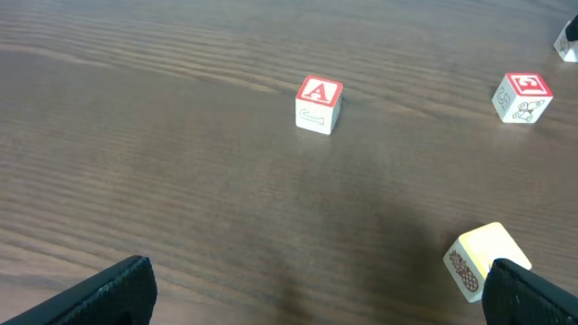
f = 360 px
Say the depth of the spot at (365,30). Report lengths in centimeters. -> Estimated at 37.8 cm.
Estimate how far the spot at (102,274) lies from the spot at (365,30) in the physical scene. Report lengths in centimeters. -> About 36.1 cm apart.
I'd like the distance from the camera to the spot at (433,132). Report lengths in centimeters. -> It's about 28.7 cm away.
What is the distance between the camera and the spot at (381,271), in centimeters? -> 21.9 cm from the camera.
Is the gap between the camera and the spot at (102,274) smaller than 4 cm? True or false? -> False
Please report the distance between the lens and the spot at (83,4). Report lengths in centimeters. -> Approximately 41.2 cm.
